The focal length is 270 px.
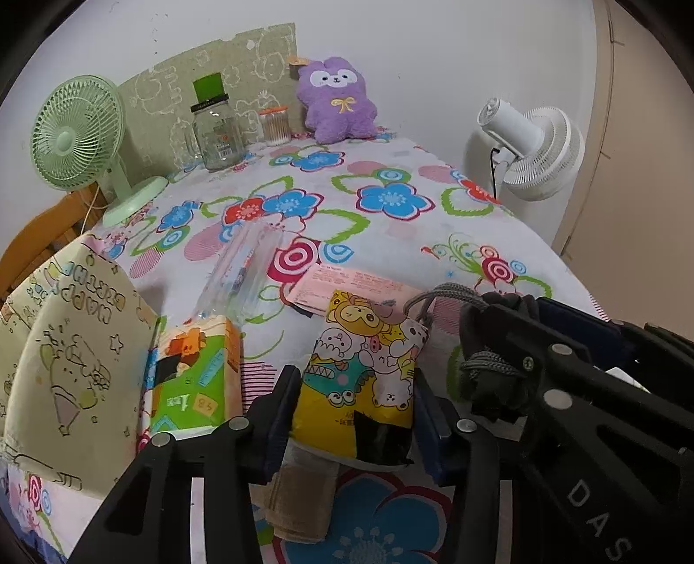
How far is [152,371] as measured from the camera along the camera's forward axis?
15.2 centimetres

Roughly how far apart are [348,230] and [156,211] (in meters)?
0.340

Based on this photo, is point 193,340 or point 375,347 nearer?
point 375,347

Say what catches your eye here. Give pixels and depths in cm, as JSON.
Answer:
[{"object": "green tissue pack", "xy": [192, 374], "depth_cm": 12.0}, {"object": "yellow cartoon-printed pouch", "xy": [365, 383], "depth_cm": 9.8}]

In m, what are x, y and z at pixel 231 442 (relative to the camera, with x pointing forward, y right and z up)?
(0.062, -0.033, -0.045)

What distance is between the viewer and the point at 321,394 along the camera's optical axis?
9.0 centimetres

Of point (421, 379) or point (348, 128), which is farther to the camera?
point (348, 128)

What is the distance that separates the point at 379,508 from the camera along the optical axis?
0.297 ft

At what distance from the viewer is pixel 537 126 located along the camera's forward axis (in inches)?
18.02

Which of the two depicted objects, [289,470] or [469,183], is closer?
[289,470]

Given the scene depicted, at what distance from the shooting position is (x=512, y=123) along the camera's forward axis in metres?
0.451

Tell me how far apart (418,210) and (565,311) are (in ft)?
0.613

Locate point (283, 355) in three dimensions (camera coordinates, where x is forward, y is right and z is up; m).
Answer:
(0.155, -0.038, -0.044)

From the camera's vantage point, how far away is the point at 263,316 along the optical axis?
178 mm

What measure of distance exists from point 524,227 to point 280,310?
0.807ft

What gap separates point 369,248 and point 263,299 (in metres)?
0.093

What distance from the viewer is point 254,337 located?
16.7 cm

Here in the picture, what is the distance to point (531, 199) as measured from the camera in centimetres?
53.7
